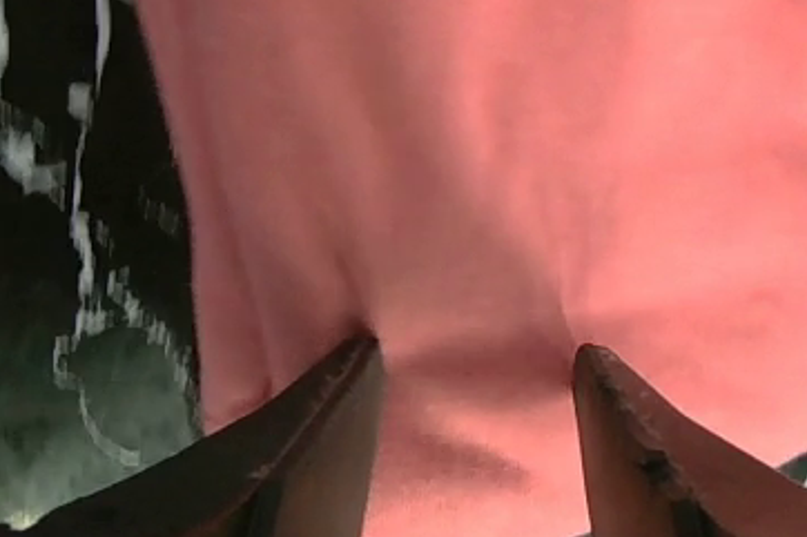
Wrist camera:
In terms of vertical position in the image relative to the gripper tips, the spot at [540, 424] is further down.
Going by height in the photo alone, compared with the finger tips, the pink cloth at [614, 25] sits higher.
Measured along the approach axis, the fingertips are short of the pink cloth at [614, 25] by 3.1 cm.
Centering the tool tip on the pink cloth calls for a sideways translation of 2.2 cm right.
